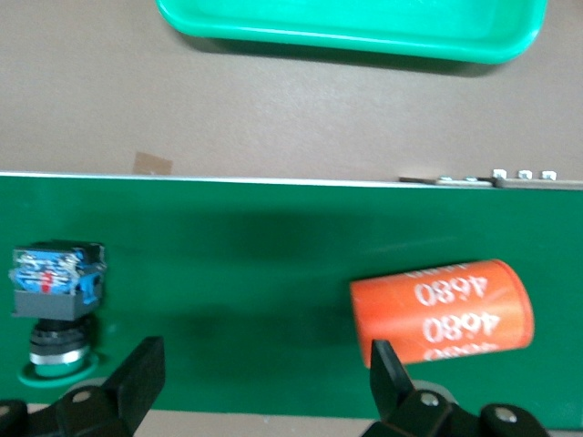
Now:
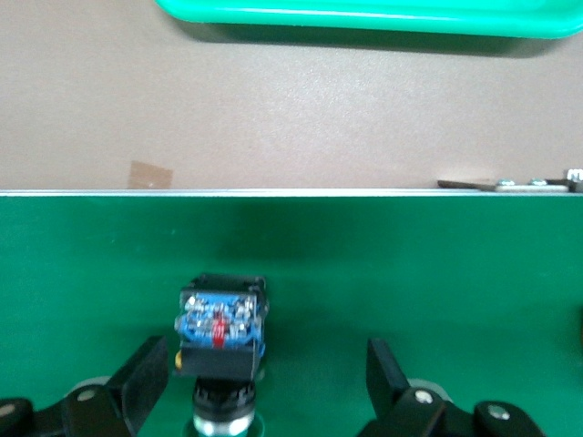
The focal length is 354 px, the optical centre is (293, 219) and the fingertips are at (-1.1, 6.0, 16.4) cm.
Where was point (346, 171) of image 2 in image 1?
[322, 167]
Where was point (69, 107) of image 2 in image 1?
[84, 103]
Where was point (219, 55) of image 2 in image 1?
[215, 64]
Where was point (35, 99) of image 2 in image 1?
[54, 95]
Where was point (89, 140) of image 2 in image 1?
[100, 132]
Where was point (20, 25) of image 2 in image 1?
[44, 30]
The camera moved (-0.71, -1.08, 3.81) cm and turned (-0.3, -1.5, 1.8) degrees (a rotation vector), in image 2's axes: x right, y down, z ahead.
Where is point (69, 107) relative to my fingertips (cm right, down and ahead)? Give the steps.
Same point in image 1: (84, 103)
Lens distortion: small
Corrected for the turn = (84, 103) rotated by (0.3, 1.5, -1.8) degrees = (92, 109)
Disparity in x = 92 - 69 = 23 px
Pixels from centre = 92 - 293 = -201 px
Depth = (focal length * move right - pixels from centre * move ahead) / disparity = (354 * (-0.71) - (-201) * 3.81) / 23 = (-251.34 - (-765.81)) / 23 = 514.47 / 23 = 22.4 cm
Right of the camera ≈ -14.4 cm
Down from the camera ≈ -7.2 cm
From the fingertips = (right, down, depth) - fingertips = (-14.4, -7.2, 22.4) - (-1.1, 6.0, 16.4) = (-13.3, -13.2, 6.0) cm
Between the fingers? no
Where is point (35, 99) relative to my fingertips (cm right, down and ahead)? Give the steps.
Same point in image 1: (54, 95)
Lens distortion: small
Corrected for the turn = (54, 95) rotated by (0.3, 1.5, -1.8) degrees = (63, 102)
Disparity in x = 63 - 35 = 28 px
Pixels from centre = 63 - 293 = -230 px
Depth = (focal length * move right - pixels from centre * move ahead) / disparity = (354 * (-0.71) - (-230) * 3.81) / 28 = (-251.34 - (-876.3)) / 28 = 624.96 / 28 = 22.3 cm
Right of the camera ≈ -16.5 cm
Down from the camera ≈ -7.7 cm
From the fingertips = (right, down, depth) - fingertips = (-16.5, -7.7, 22.3) - (-1.1, 6.0, 16.4) = (-15.4, -13.7, 5.9) cm
Between the fingers? no
